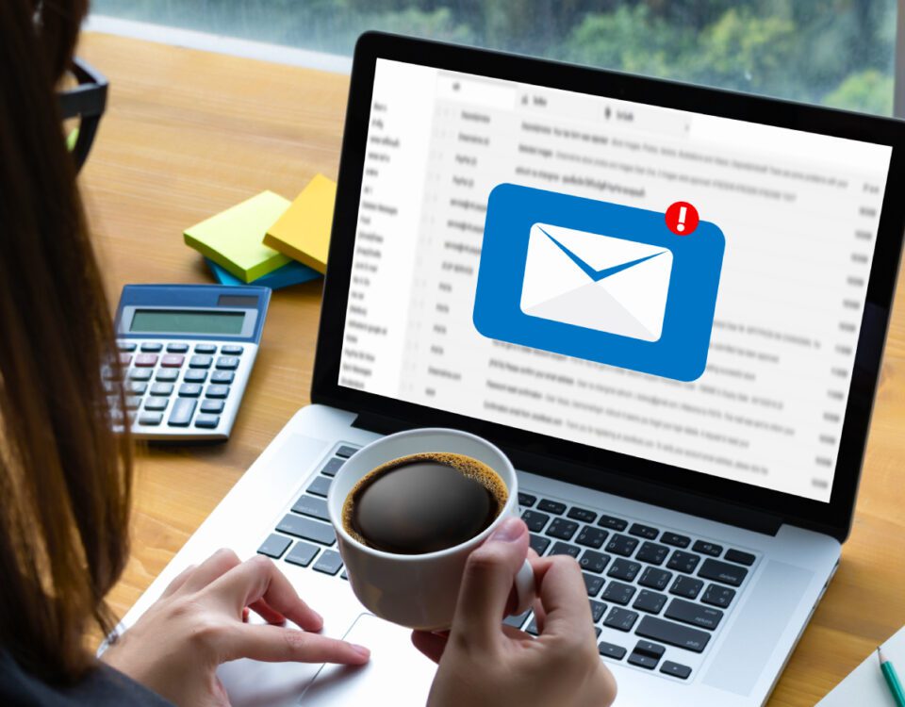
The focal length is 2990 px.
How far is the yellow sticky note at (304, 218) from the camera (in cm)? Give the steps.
Endpoints: (331, 179), (291, 259)
True size ≈ 5.8 cm
Apparent size = sqrt((331 - 291)^2 + (259 - 179)^2) = 89 px
Depth = focal length * true size / apparent size = 2990 * 5.8 / 89 = 194.9 cm
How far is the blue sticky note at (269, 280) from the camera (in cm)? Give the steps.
Endpoints: (209, 272), (321, 275)
True size ≈ 7.2 cm
Apparent size = sqrt((321 - 209)^2 + (275 - 272)^2) = 112 px
Depth = focal length * true size / apparent size = 2990 * 7.2 / 112 = 192.2 cm
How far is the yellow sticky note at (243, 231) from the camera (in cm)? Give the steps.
Endpoints: (190, 248), (289, 200)
True size ≈ 7.1 cm
Apparent size = sqrt((289 - 190)^2 + (248 - 200)^2) = 110 px
Depth = focal length * true size / apparent size = 2990 * 7.1 / 110 = 193.0 cm
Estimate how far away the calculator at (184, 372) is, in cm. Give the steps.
Endpoints: (193, 284), (193, 440)
True size ≈ 9.6 cm
Apparent size = 440 - 284 = 156 px
Depth = focal length * true size / apparent size = 2990 * 9.6 / 156 = 184.0 cm
